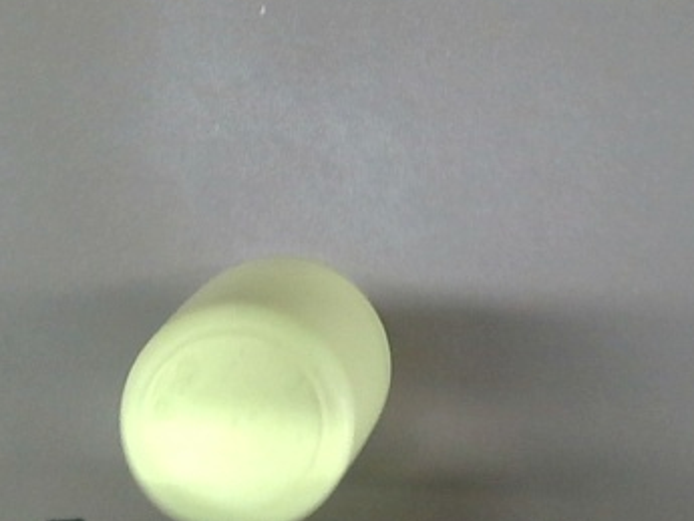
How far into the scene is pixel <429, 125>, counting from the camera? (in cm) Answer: 26.4 centimetres
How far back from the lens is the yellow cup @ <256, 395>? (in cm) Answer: 18.4 centimetres
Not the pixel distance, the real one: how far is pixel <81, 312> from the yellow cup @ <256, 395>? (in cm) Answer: 11.3 centimetres
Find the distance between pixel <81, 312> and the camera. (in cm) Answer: 27.2 centimetres
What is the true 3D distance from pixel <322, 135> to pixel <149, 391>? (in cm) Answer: 11.5 centimetres
